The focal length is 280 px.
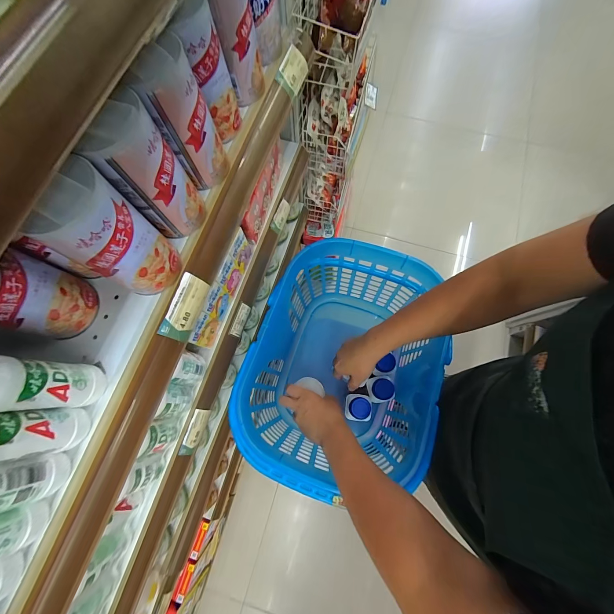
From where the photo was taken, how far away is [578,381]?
7.67 inches

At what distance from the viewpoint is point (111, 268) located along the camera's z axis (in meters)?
0.235

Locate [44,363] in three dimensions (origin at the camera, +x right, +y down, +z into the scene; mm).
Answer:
(-203, 44, 218)

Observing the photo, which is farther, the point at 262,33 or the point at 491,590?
the point at 262,33

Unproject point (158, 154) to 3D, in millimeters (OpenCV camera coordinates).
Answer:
(-122, -125, 231)

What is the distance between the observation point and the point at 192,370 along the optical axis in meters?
0.416

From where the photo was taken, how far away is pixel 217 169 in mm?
319

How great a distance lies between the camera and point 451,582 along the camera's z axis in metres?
0.220

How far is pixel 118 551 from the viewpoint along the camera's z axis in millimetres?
381

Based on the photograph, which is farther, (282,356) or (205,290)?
(282,356)

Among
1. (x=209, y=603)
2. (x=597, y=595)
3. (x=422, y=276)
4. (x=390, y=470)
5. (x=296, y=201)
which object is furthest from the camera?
(x=209, y=603)

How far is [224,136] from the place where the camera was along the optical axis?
0.340 metres

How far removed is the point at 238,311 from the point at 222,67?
334 mm

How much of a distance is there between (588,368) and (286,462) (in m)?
0.367

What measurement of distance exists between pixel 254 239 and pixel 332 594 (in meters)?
1.389

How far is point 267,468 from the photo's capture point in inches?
16.33

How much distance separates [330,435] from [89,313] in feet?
1.122

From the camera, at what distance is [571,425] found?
0.190 m

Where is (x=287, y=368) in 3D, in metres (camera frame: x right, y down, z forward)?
(-0.046, 0.145, 0.666)

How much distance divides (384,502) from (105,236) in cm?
36.6

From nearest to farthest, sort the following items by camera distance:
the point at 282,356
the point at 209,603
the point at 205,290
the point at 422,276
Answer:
the point at 205,290 → the point at 422,276 → the point at 282,356 → the point at 209,603

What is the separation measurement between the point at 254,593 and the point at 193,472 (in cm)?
83.1
